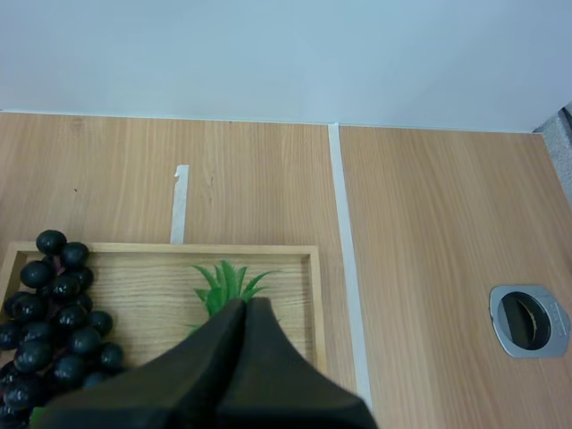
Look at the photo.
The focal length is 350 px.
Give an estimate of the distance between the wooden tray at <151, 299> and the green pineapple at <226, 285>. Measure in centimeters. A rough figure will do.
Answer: Looks like 9 cm.
